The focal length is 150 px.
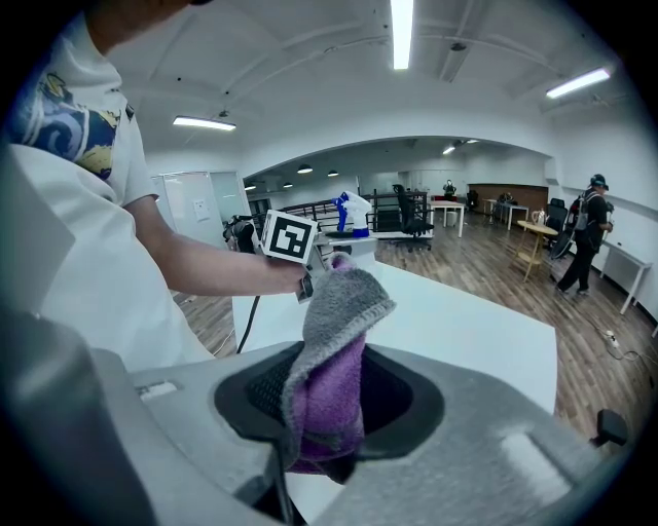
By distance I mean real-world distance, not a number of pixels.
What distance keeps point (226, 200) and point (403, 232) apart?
4251mm

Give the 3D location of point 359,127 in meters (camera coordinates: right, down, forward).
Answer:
(0.563, -2.737, 2.486)

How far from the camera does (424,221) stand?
2.58m

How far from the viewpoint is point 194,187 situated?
102.74 inches

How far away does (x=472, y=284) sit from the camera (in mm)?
1464

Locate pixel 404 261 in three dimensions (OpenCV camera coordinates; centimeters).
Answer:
(115.6, -5.4, 231.5)

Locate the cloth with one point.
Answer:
(338,308)

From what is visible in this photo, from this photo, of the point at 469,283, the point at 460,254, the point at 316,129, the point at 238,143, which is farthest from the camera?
the point at 238,143

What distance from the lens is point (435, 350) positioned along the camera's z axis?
0.853 feet

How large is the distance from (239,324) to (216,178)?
172.74 inches

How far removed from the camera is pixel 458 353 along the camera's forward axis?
237 mm

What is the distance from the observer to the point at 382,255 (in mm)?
2684

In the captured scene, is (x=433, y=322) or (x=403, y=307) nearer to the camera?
(x=433, y=322)

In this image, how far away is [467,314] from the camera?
31.5 cm

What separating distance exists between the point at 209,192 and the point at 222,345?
3580 millimetres

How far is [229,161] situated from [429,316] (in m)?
5.05

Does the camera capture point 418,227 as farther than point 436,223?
No

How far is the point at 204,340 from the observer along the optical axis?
1.27m
